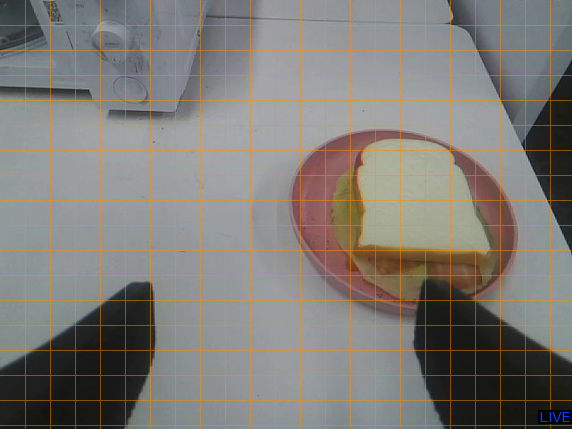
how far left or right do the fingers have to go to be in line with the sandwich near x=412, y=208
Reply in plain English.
I'd say 11.5cm right.
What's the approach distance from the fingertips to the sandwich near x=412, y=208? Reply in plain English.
25.4cm from the fingertips.
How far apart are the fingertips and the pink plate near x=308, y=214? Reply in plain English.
31.0cm.
